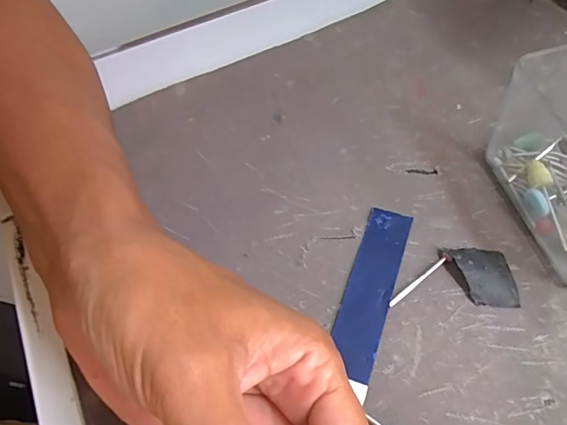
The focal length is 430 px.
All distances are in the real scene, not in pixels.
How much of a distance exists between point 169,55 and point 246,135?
12.0cm

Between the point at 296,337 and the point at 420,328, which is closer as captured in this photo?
the point at 296,337

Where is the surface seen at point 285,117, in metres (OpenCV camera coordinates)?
(0.001, -0.057, 0.258)

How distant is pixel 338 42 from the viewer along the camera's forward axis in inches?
11.22

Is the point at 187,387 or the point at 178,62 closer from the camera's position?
the point at 187,387

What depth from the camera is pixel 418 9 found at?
0.30 meters

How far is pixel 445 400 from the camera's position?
0.18 metres

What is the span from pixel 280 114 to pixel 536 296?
6.43 inches

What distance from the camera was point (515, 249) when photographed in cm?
21.0

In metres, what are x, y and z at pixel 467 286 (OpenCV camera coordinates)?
(0.084, 0.034, 0.197)

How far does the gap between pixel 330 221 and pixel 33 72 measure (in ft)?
0.52

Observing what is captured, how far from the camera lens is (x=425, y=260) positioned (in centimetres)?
20.8

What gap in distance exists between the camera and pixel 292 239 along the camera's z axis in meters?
0.22

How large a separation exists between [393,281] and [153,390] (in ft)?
0.41

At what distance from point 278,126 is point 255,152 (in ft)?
0.07

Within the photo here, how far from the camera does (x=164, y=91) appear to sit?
266mm

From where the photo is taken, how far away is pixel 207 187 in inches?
9.20

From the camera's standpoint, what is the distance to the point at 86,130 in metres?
0.19

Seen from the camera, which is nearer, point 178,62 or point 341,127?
point 341,127

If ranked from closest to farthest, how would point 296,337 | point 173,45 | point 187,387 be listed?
point 187,387 → point 296,337 → point 173,45

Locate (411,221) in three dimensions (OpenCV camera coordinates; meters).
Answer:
(0.064, 0.005, 0.218)

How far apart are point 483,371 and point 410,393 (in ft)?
0.11

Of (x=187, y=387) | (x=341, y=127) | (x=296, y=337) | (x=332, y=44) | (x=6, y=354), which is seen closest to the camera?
(x=187, y=387)
